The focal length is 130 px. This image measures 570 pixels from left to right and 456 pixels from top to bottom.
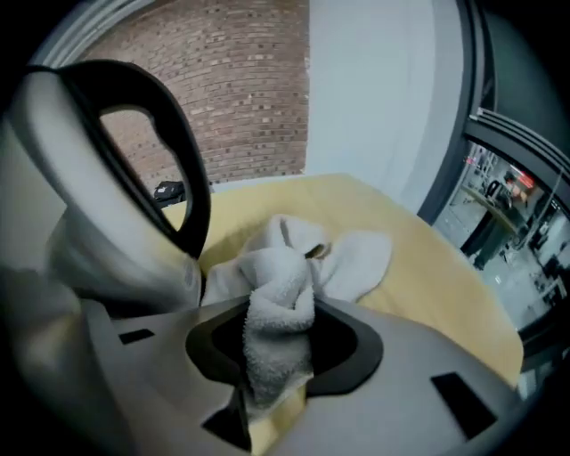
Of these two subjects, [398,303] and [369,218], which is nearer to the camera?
[398,303]

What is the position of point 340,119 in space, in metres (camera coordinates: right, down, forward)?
(0.327, -0.654, 0.646)

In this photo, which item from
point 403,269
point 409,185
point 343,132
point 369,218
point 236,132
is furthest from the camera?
point 236,132

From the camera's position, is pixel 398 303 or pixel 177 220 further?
pixel 177 220

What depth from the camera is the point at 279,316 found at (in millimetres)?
73

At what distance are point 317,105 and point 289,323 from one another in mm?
1311

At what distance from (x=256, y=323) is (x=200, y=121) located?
1.47m

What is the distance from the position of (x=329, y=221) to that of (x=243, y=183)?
4.475 feet

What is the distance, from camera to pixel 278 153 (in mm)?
1253

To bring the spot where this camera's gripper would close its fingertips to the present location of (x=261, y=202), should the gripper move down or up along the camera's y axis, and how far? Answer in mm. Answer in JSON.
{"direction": "up", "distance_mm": 102}

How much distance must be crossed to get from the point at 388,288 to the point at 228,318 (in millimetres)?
151

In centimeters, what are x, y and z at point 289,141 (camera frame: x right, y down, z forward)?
(3.6, -85.8, 118.6)

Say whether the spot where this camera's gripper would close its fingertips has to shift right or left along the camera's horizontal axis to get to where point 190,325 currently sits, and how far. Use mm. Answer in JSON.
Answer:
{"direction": "left", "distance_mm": 42}

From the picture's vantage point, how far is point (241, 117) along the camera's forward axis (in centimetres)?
95.0

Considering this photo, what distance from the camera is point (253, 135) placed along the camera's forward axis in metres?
1.08

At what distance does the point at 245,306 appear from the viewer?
7.7 cm

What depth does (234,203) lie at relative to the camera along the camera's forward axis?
0.25 meters

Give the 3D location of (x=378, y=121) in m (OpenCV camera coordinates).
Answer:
(0.396, -0.457, 0.414)

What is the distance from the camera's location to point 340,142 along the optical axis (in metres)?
0.71

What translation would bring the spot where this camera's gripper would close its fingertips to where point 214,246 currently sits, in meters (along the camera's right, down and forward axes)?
(-0.094, -0.028, 0.069)

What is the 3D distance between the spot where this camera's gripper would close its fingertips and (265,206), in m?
0.17

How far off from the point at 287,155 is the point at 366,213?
1293 mm

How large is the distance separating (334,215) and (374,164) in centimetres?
51.9

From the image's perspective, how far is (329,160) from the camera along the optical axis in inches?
34.78

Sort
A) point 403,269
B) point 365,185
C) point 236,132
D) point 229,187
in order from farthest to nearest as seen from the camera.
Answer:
1. point 229,187
2. point 236,132
3. point 365,185
4. point 403,269

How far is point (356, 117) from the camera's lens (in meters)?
0.52

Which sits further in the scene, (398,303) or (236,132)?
(236,132)
